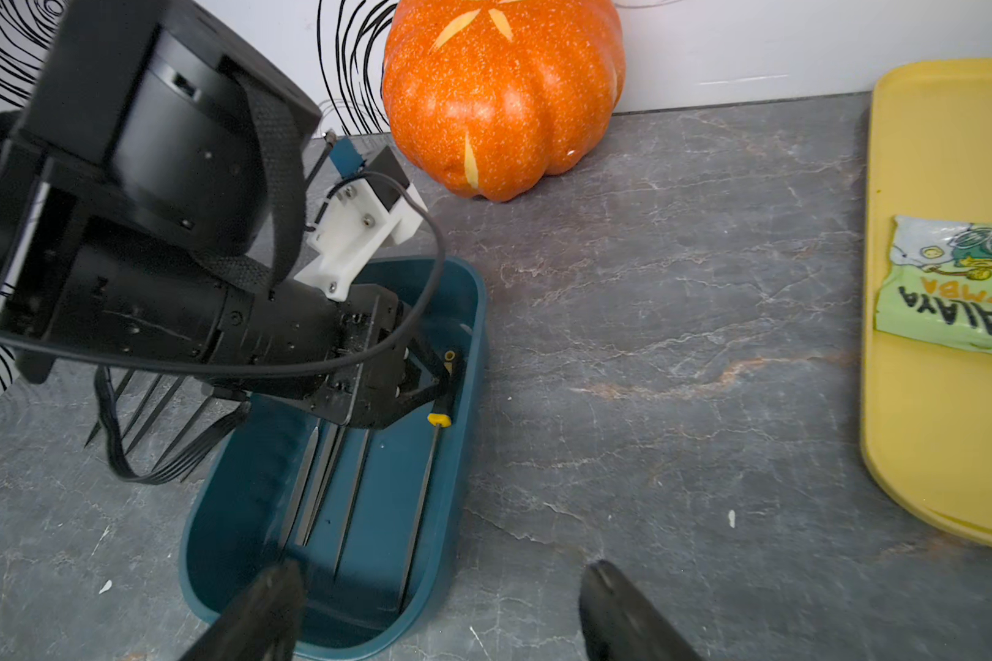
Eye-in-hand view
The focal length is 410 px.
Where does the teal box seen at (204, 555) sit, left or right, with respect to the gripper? Left
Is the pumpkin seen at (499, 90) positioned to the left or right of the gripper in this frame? Right
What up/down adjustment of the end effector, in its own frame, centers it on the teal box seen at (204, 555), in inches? Down 5.0 inches
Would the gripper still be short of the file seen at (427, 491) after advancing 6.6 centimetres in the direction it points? Yes
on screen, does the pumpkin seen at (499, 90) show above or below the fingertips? Above
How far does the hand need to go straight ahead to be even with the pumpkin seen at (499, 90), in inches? 12.6 inches
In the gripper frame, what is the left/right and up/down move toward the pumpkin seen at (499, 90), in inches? Right 1.8 inches and up 4.5 inches
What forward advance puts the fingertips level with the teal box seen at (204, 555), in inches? 4.2 inches
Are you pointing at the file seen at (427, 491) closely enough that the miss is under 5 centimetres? No
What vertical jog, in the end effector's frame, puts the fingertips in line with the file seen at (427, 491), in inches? Down 4.7 inches
